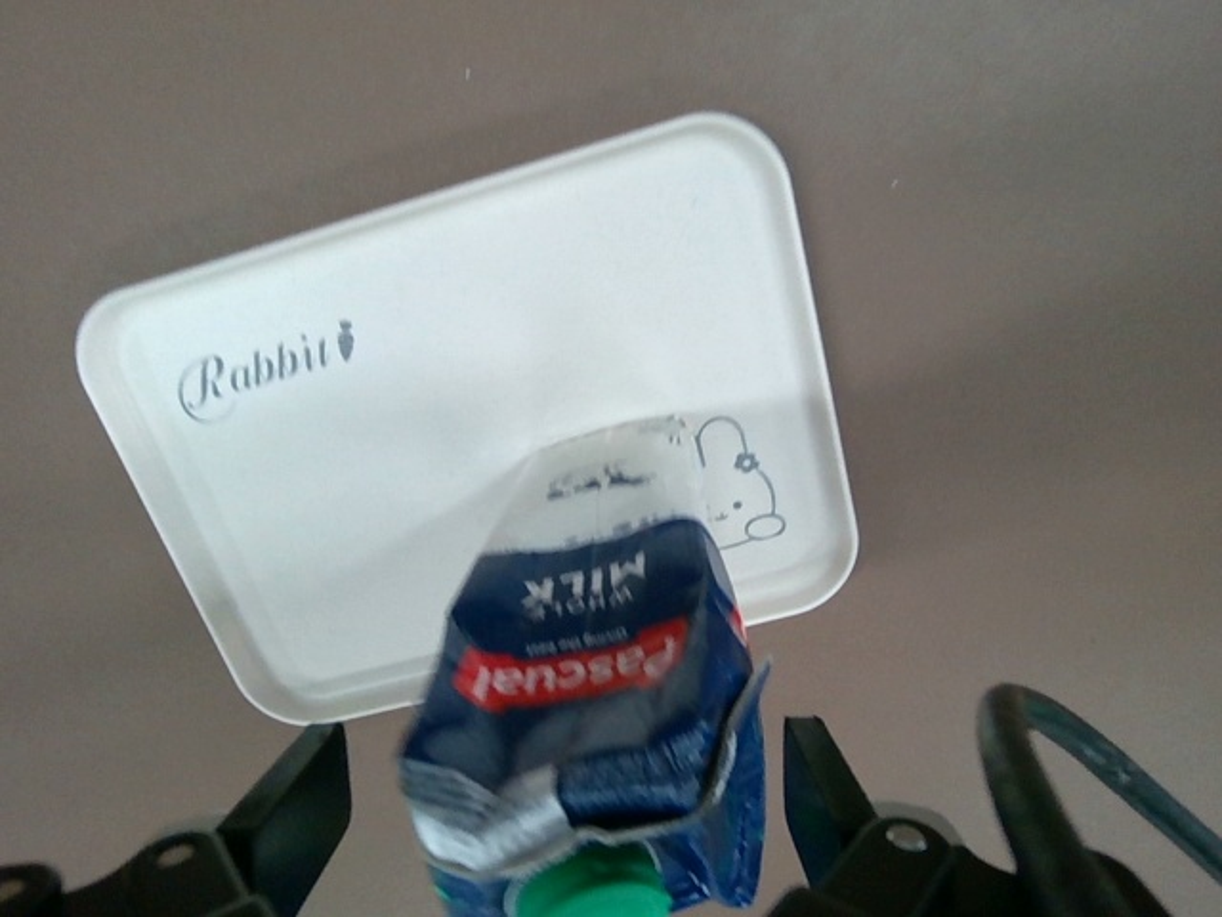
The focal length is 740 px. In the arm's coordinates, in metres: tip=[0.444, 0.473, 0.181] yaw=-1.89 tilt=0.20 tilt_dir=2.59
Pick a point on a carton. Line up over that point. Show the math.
Carton: at (594, 652)
Going straight down, the gripper lands at: (567, 730)
Offset right in the picture ≈ 0.005 m
Offset up in the picture ≈ 0.008 m
Picture right, in the arm's axes = (cos(yaw), sin(yaw)) = (cos(-1.89), sin(-1.89)) = (-0.314, -0.949)
Picture up, in the arm's axes = (-sin(yaw), cos(yaw)) = (0.949, -0.314)
Move = offset right * picture right + offset up * picture up = 0.005 * (-0.314, -0.949) + 0.008 * (0.949, -0.314) = (0.006, -0.007) m
Target = tip + move = (0.444, 0.473) + (0.006, -0.007) = (0.450, 0.466) m
Distance to move = sqrt(0.006^2 + (-0.007)^2) = 0.009 m
Already lined up (within 0.02 m)? 0.009 < 0.02, so yes
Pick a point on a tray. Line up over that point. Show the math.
Tray: at (384, 497)
Going straight down, the gripper lands at: (567, 730)
Offset right in the picture ≈ -0.100 m
Offset up in the picture ≈ -0.010 m (measured parallel to the ground, though from here the point appears above the landing spot)
Picture right, in the arm's axes = (cos(yaw), sin(yaw)) = (cos(-1.89), sin(-1.89)) = (-0.314, -0.949)
Picture up, in the arm's axes = (-sin(yaw), cos(yaw)) = (0.949, -0.314)
Move = offset right * picture right + offset up * picture up = -0.100 * (-0.314, -0.949) + (-0.010) * (0.949, -0.314) = (0.022, 0.098) m
Target = tip + move = (0.444, 0.473) + (0.022, 0.098) = (0.466, 0.571) m
Distance to move = sqrt(0.022^2 + 0.098^2) = 0.100 m
Already lined up (within 0.02 m)? 0.100 >= 0.02, so no
